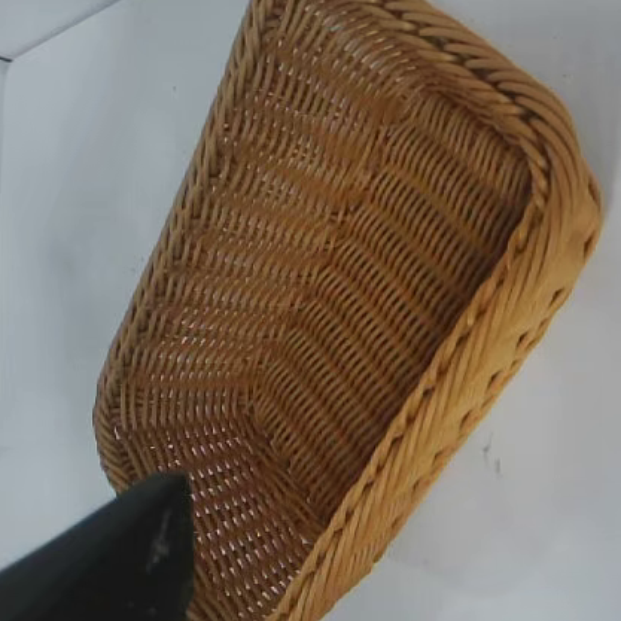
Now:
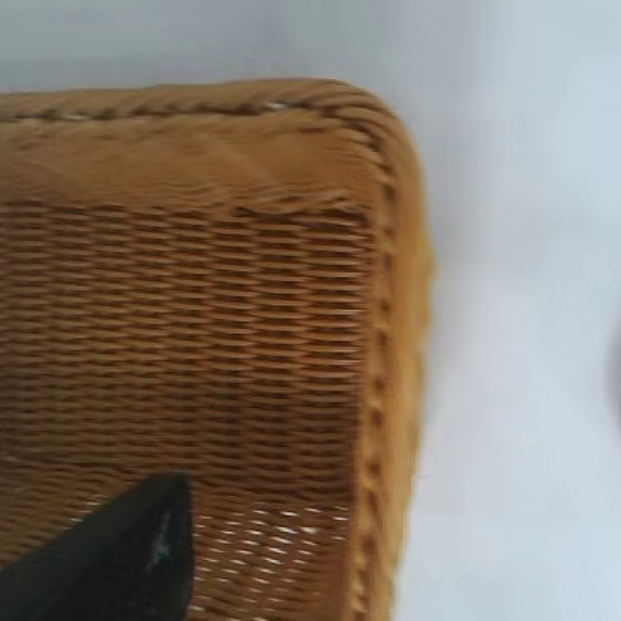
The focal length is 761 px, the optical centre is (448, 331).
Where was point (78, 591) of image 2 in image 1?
on the gripper
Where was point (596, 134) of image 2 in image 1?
out of view
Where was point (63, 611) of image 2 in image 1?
on the gripper
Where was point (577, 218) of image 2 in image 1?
out of view
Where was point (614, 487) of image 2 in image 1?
out of view
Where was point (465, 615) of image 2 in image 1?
out of view
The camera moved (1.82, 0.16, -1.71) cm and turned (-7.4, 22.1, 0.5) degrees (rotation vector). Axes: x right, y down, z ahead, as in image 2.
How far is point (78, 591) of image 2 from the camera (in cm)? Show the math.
Same point in image 1: it moves with the camera, so can't triangulate
Depth: about 8.4 cm
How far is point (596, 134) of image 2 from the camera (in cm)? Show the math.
Same point in image 1: out of view, so can't triangulate
Depth: about 28.9 cm
